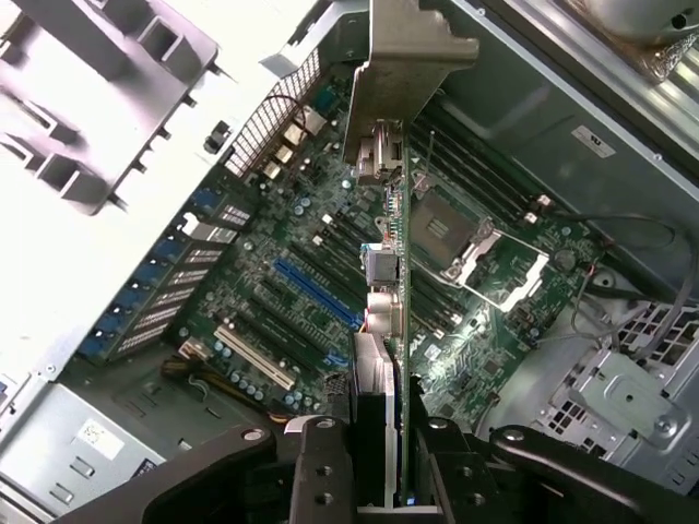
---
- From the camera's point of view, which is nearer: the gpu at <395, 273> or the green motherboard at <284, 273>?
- the gpu
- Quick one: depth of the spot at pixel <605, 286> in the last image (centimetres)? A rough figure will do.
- 42 centimeters
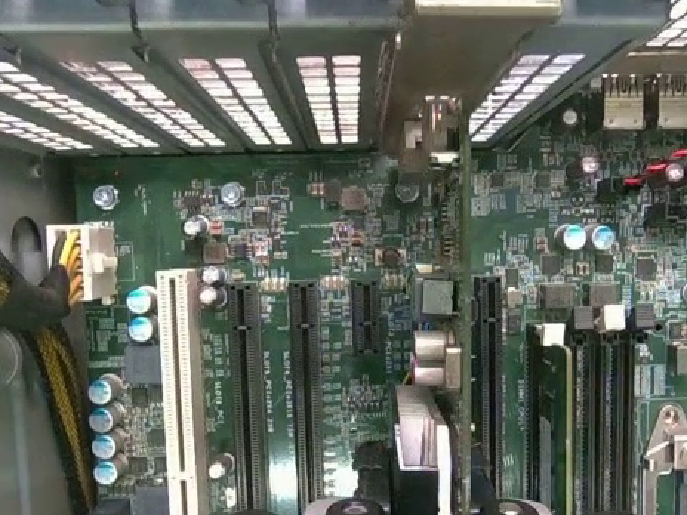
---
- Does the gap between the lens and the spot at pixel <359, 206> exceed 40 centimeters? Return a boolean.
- false
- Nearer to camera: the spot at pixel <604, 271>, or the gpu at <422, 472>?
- the gpu at <422, 472>
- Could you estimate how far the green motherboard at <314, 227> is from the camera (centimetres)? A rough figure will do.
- 20 centimeters
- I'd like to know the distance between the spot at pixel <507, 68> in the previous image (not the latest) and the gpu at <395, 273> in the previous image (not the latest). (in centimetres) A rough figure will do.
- 22 centimeters
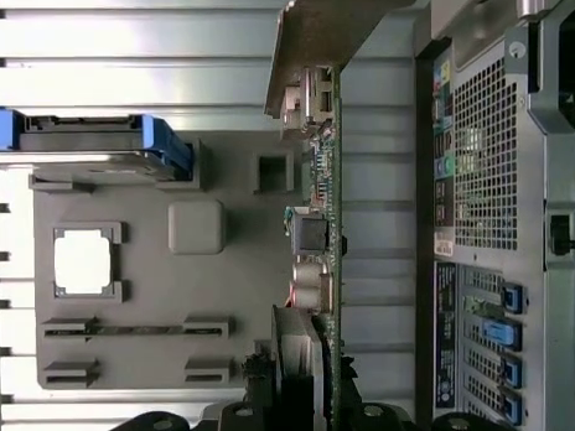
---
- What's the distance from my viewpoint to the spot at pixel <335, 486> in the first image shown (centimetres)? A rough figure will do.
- 8 centimeters
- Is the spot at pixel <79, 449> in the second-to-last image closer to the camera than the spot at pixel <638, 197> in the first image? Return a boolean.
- true
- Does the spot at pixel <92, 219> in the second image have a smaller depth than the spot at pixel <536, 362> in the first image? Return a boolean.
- true
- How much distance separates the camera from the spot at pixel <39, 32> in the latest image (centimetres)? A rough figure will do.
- 40 centimeters
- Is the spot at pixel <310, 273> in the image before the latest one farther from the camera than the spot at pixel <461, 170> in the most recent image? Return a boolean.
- false
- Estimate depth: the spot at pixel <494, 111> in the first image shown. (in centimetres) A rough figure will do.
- 36 centimeters
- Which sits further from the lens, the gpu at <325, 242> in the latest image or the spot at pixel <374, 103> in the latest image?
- the spot at pixel <374, 103> in the latest image
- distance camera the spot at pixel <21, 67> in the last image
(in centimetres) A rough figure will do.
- 40 centimeters
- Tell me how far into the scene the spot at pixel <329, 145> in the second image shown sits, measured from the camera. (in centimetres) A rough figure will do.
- 19 centimeters
